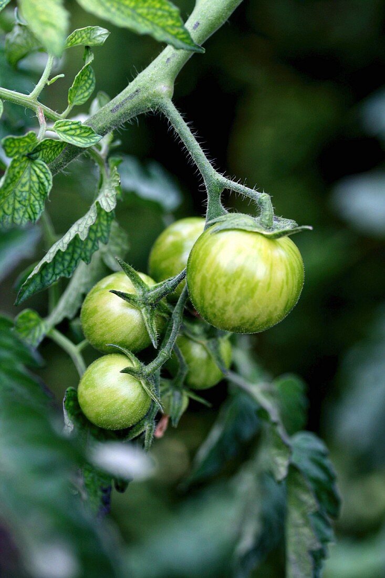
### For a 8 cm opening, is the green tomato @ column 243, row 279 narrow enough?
yes

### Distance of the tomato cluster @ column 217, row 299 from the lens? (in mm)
282 mm or so.

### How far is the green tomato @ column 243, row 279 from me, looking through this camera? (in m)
About 0.279 m.

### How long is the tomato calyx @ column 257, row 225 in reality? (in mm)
It comes to about 34 mm.

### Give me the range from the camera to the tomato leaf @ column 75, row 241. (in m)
Around 0.314 m.

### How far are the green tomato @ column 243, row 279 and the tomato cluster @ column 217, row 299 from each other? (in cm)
~1.1 cm

